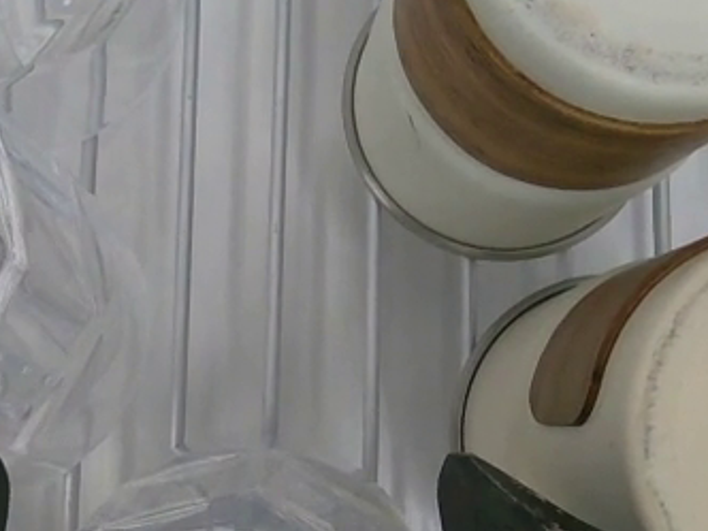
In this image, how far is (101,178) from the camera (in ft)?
0.801

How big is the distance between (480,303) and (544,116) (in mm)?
115

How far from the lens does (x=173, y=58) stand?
0.254 metres

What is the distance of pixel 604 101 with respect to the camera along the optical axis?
0.133 meters

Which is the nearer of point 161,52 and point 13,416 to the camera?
point 13,416

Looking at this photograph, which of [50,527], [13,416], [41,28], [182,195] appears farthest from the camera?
[182,195]

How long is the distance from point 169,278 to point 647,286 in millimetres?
144

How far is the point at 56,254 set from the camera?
115 mm

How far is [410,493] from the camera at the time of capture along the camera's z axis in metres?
0.236

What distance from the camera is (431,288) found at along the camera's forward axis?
9.79 inches

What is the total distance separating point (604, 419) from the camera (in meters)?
0.124

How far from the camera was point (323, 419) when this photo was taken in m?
0.237

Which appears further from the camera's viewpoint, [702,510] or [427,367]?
[427,367]

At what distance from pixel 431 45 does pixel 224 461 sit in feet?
0.406

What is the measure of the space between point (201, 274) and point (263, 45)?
0.072 metres

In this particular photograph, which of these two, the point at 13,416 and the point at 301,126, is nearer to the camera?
the point at 13,416

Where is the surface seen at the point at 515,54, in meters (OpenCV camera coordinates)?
(0.023, -0.031, 0.133)

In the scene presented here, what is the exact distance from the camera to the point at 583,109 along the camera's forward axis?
0.136 meters

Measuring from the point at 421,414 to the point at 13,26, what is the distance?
5.79 inches

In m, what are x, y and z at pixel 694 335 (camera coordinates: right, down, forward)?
(0.046, 0.010, 0.121)

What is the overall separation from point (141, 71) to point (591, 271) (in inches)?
5.73

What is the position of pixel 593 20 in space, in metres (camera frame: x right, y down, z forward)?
(0.034, -0.035, 0.130)

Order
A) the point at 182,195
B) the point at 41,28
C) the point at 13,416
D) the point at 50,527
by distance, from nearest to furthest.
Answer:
the point at 13,416 < the point at 41,28 < the point at 50,527 < the point at 182,195
